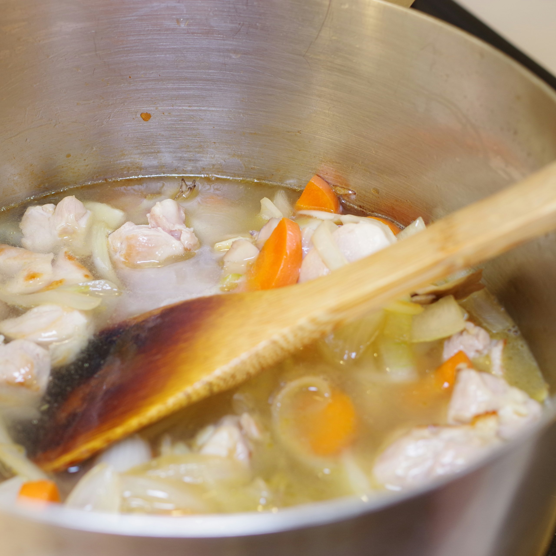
[request] Give me the depth of the chicken piece seen at (433, 452).
1: 81.5 centimeters
2: 56.0 centimeters
3: 26.5 centimeters
4: 38.5 centimeters
[reply] 3
[request] The sliced carrot seen at (278, 258) — depth?
1: 258.6 centimeters
2: 63.8 centimeters
3: 31.7 centimeters
4: 128.5 centimeters
[reply] 3
[request] Guess how far the orange carrot slice seen at (326, 422) is from the lens.
1: 15.3 centimeters
2: 28.5 centimeters
[reply] 2
[request] Compute the norm of the vector from the chicken piece seen at (433, 452) to the sliced carrot seen at (278, 258).
1: 12.8 centimeters
2: 8.4 centimeters
[reply] 2
